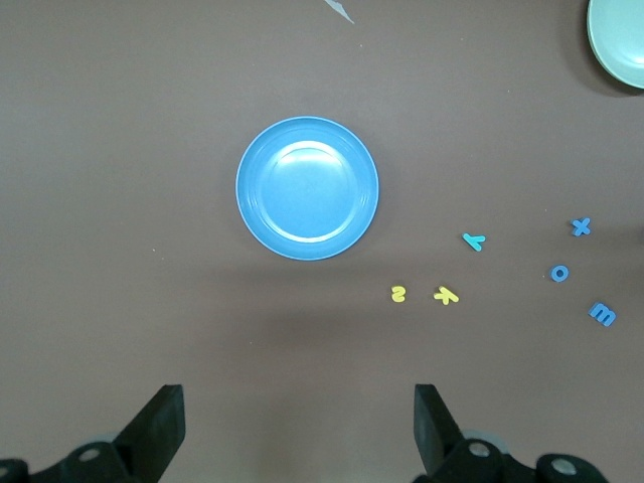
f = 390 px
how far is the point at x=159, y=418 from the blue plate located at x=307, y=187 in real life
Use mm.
450 millimetres
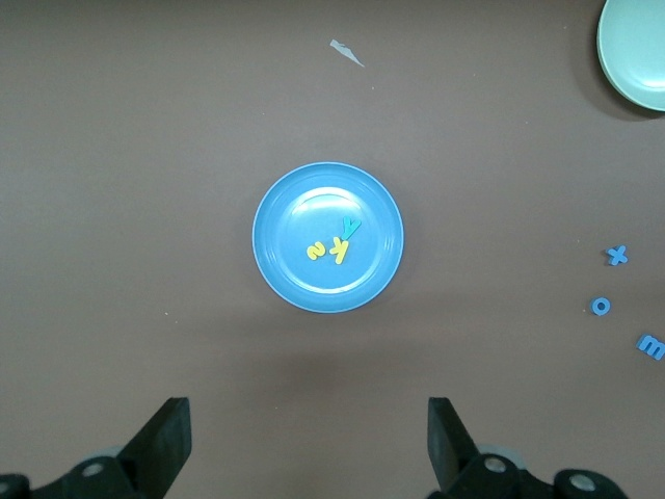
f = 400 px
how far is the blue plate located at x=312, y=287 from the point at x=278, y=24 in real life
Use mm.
351 millimetres
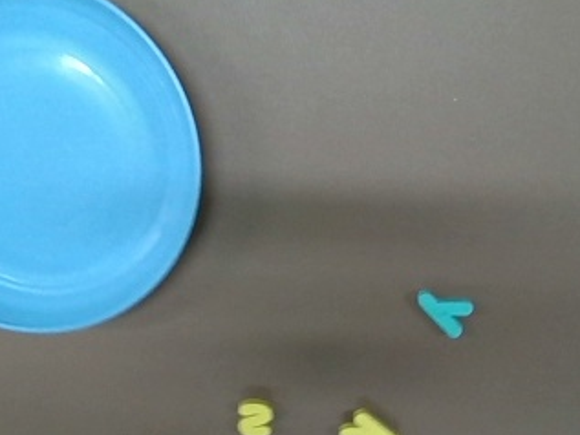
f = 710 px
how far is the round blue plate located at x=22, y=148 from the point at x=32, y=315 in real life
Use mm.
97 millimetres
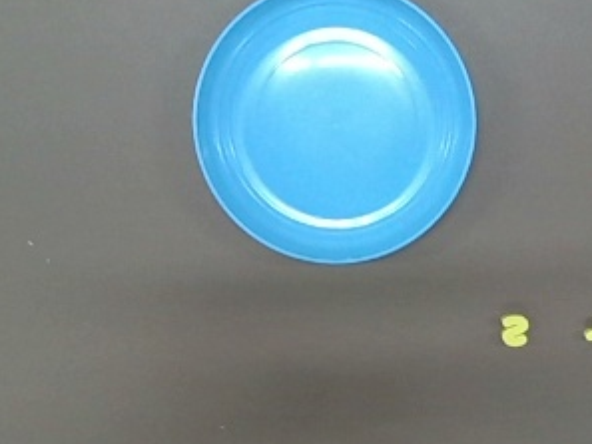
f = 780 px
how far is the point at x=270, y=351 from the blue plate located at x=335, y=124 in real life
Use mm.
181 millimetres
